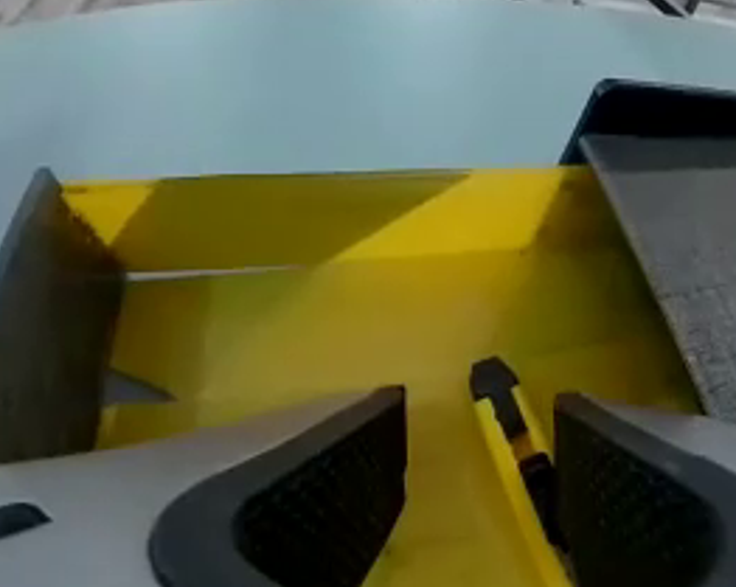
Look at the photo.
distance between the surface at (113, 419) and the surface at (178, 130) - 13 cm
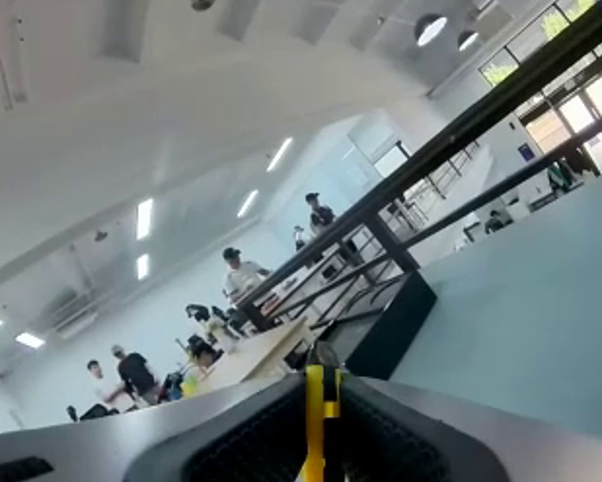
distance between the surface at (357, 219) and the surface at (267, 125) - 241 cm
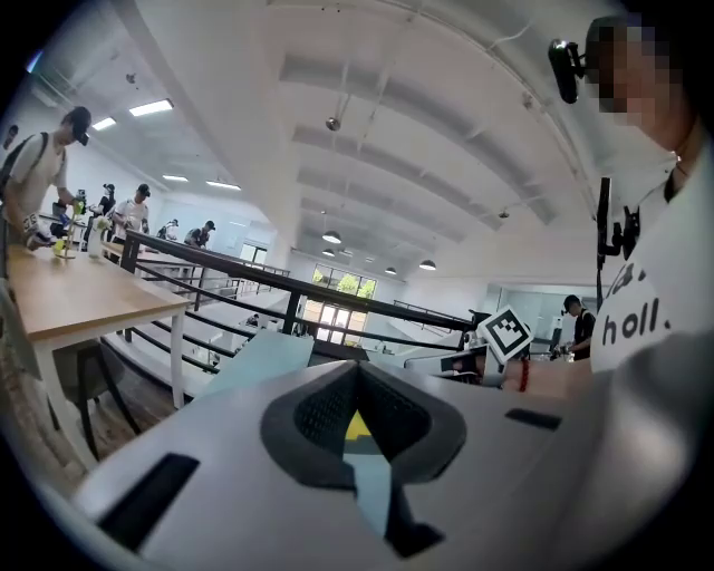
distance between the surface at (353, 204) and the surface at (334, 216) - 88 cm
